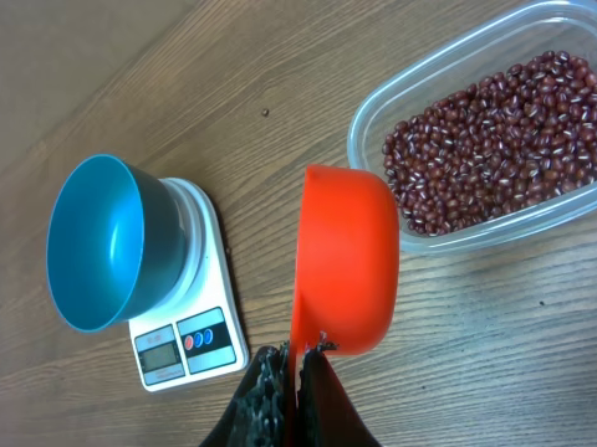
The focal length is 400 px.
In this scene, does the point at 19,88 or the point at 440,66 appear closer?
the point at 440,66

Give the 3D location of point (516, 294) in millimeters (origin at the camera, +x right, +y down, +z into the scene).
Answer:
(147, 48, 270)

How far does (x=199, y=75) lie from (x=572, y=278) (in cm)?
42.3

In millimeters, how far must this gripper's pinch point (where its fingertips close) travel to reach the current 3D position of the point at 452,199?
194

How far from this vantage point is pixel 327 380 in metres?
0.075

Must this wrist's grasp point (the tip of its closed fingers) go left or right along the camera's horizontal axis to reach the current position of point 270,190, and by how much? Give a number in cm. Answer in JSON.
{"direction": "left", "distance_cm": 2.8}

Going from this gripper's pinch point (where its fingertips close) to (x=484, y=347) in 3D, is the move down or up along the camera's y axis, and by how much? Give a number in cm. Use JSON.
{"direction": "down", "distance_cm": 5.1}

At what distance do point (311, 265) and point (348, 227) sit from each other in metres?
0.013

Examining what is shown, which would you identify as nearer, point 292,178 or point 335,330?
point 335,330

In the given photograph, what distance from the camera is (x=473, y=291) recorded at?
28.5 centimetres

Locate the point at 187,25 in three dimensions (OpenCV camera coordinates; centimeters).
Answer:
(-13.9, -24.7, 50.0)

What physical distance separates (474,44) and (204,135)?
308 mm

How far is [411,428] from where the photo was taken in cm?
29.9

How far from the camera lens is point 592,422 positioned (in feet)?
0.789

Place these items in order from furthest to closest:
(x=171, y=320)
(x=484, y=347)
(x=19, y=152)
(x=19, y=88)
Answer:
(x=19, y=152) > (x=19, y=88) > (x=171, y=320) > (x=484, y=347)

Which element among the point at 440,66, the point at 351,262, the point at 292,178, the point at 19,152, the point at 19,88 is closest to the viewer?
the point at 351,262

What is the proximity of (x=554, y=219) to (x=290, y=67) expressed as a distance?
0.284 meters

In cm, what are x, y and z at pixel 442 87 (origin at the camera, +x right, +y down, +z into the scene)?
(9.4, -8.9, 26.3)

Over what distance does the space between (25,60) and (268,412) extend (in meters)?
0.634

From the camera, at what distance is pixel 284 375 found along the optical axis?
79mm

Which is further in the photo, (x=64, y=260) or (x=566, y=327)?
(x=64, y=260)

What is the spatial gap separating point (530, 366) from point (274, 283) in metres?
0.216

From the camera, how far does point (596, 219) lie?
25.0cm

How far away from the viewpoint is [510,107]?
0.248 meters

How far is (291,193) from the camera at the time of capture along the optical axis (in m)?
0.383

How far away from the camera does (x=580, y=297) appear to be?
25.0 centimetres

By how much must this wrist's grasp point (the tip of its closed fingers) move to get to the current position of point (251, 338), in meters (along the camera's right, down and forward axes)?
(-0.046, 0.077, 0.296)
